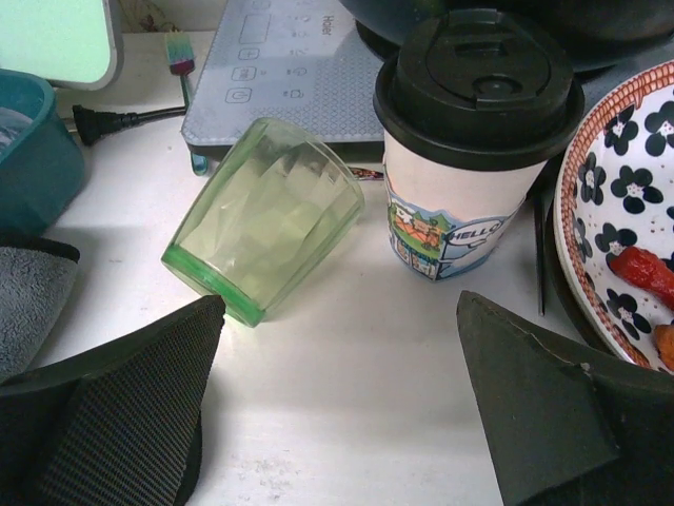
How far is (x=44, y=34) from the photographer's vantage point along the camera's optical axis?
10.97 inches

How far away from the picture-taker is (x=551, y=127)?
15.8 cm

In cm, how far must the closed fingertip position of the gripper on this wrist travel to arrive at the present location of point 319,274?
10.8

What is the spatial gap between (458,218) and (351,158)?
0.320 ft

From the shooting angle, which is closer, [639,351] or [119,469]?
[119,469]

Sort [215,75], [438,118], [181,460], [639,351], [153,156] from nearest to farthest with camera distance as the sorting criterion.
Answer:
[181,460]
[438,118]
[639,351]
[215,75]
[153,156]

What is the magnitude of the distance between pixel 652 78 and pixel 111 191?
348 millimetres

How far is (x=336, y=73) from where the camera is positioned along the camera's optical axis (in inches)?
11.58

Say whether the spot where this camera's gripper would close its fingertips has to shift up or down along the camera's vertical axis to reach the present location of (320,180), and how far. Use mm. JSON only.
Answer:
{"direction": "up", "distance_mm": 56}

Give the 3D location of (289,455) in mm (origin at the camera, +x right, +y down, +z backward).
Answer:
(-25, 96, -197)

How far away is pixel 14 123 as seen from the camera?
11.14 inches

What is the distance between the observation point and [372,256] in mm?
263

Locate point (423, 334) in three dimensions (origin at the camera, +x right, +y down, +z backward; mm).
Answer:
(47, 44, -230)

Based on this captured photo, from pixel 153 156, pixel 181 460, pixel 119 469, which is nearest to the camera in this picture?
pixel 119 469

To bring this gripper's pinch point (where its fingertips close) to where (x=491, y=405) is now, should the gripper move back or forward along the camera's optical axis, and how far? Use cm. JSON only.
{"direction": "back", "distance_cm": 3.2}

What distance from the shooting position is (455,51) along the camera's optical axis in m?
0.176

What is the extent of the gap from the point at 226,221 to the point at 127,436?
12.9 cm

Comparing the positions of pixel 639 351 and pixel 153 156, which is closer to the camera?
pixel 639 351

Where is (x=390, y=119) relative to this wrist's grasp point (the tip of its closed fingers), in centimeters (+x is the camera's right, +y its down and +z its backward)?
(2.6, -7.5, -2.3)

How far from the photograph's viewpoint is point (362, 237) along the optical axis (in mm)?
271

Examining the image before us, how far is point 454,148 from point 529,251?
5.16 inches

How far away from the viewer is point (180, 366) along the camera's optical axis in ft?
0.369

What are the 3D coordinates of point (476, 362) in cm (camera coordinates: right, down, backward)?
(4.3, 3.3, -12.9)

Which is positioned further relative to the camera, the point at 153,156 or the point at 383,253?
the point at 153,156

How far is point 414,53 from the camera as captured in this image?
0.172 m

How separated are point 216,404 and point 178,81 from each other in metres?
0.303

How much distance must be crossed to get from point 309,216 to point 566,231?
0.121 m
